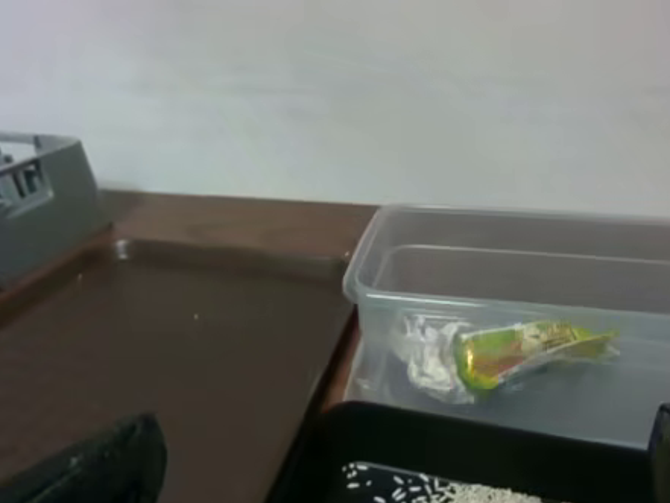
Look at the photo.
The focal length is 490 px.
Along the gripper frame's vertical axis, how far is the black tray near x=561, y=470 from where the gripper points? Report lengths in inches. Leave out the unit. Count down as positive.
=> 5.1
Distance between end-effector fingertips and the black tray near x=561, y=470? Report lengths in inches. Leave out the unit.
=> 7.8
